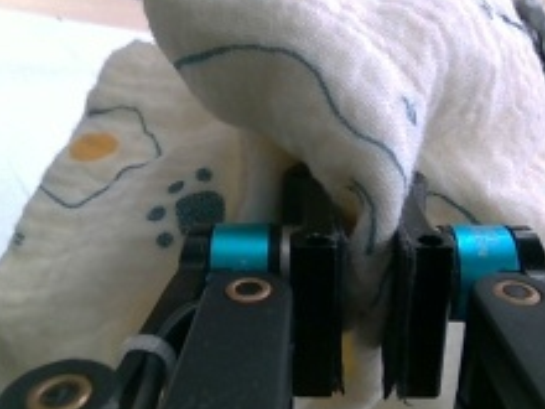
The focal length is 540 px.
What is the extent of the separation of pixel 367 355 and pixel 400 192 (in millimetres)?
32

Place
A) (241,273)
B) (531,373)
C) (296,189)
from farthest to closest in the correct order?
(296,189) > (241,273) > (531,373)

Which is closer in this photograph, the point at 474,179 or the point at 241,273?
the point at 241,273

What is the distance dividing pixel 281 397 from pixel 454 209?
2.84 inches

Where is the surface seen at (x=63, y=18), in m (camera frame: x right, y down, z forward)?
(-0.199, -0.177, 0.513)

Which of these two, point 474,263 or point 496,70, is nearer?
point 474,263

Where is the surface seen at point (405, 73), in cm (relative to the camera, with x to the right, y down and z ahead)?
(2.4, -2.4, 9.6)

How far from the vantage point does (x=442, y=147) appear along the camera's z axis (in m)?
0.117

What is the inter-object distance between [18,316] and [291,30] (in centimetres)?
7.8

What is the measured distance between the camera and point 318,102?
0.283 ft

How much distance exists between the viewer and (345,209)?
0.092 metres

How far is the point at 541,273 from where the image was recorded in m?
0.079

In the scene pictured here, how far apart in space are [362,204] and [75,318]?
6.4cm

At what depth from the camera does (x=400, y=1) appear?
0.341 feet

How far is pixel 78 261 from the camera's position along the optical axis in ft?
0.382

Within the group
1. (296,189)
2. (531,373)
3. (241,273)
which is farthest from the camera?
(296,189)

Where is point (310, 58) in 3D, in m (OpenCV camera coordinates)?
(0.006, -0.023, 0.085)

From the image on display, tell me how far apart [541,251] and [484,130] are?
46 mm

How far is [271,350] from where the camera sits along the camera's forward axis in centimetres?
6.2

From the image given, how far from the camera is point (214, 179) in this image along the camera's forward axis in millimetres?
125

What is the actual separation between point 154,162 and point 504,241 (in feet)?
0.285

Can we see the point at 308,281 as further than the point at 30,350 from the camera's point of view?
No

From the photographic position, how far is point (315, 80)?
0.085 metres
